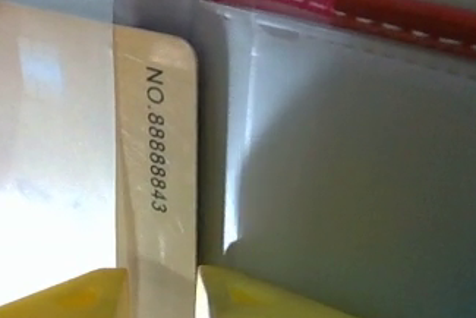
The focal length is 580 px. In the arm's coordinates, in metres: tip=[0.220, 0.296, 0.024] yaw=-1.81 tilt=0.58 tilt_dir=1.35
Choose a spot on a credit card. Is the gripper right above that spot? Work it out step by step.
Credit card: at (155, 179)
Spot straight below the gripper: (178, 279)
Gap right in the image ~ -0.005 m
Gap up in the image ~ 0.018 m
Image right, in the arm's axes = (cos(yaw), sin(yaw)) = (cos(-1.81), sin(-1.81)) = (-0.237, -0.972)
Image up, in the arm's axes = (-sin(yaw), cos(yaw)) = (0.972, -0.237)
Move = gap right * image right + gap up * image up = -0.005 * (-0.237, -0.972) + 0.018 * (0.972, -0.237) = (0.019, 0.001) m
Target = tip + move = (0.220, 0.296) + (0.019, 0.001) = (0.239, 0.297) m
Distance to move = sqrt(0.019**2 + 0.001**2) = 0.019 m
Lined up (within 0.02 m)? 0.019 < 0.02, so yes
